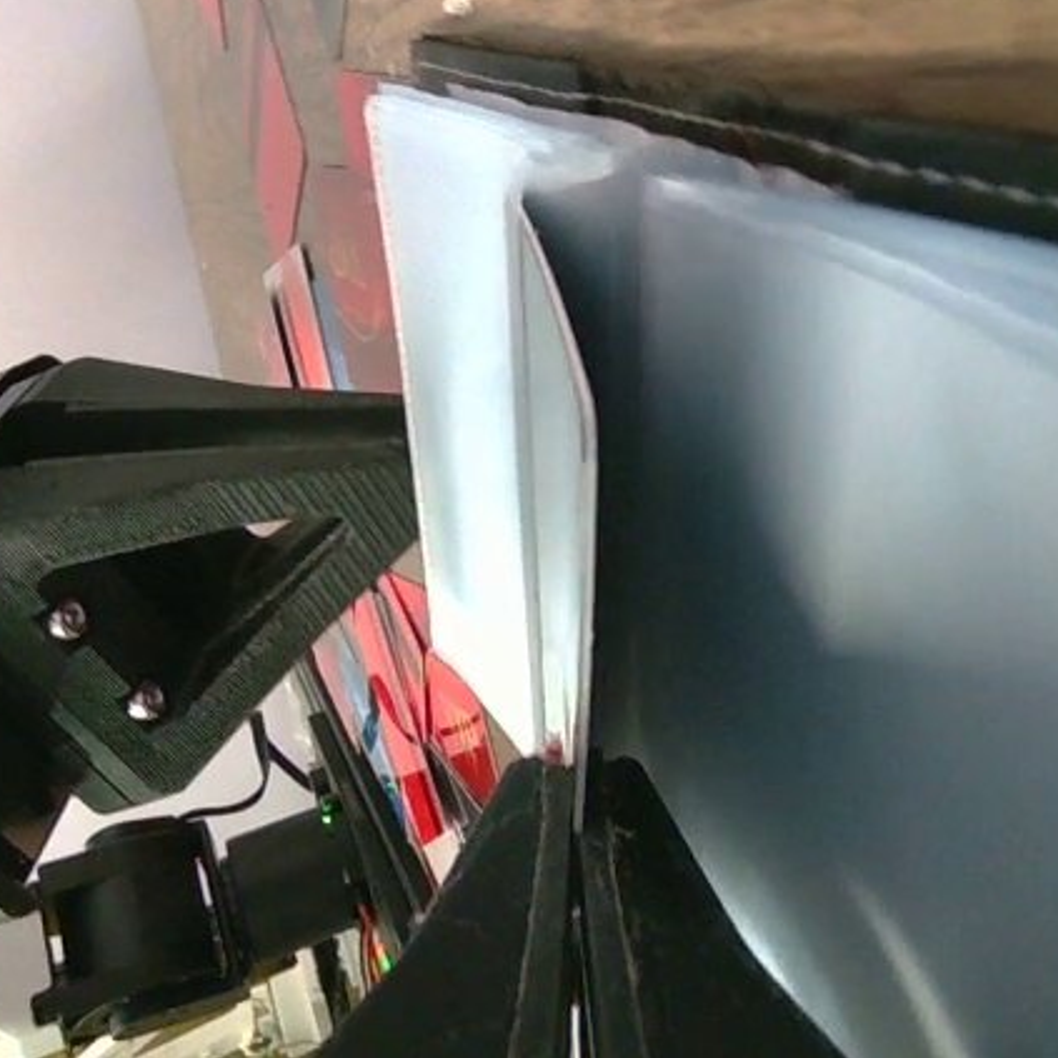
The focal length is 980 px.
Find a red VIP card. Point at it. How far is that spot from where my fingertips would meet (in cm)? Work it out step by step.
Where the fingertips would meet: at (574, 815), depth ≈ 9.5 cm
Red VIP card: at (276, 123), depth ≈ 27.1 cm
Ahead = object depth - fingertip depth = 27.1 - 9.5 = 17.6 cm
Right of the fingertips ≈ -8.0 cm
Down from the fingertips ≈ -12.9 cm
Distance = sqrt(ahead^2 + right^2 + down^2) = sqrt(17.6^2 + (-8.0)^2 + (-12.9)^2) = 23.2 cm
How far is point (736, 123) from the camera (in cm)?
8.3
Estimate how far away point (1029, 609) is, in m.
0.062
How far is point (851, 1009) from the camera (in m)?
0.096
